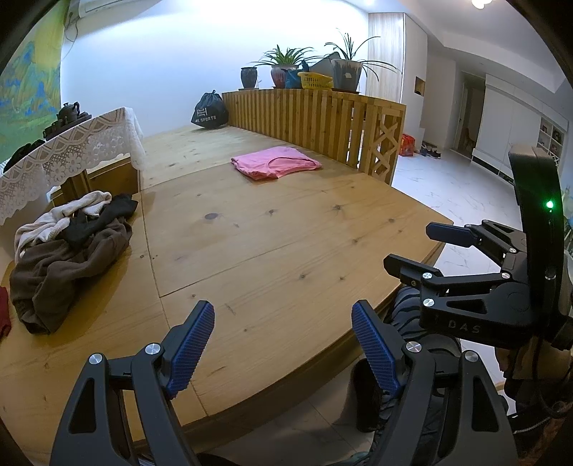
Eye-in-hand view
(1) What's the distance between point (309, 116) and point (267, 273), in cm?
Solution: about 75.5 cm
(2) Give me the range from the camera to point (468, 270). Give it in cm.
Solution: about 92.4 cm
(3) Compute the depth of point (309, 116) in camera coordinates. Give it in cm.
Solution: about 81.6 cm
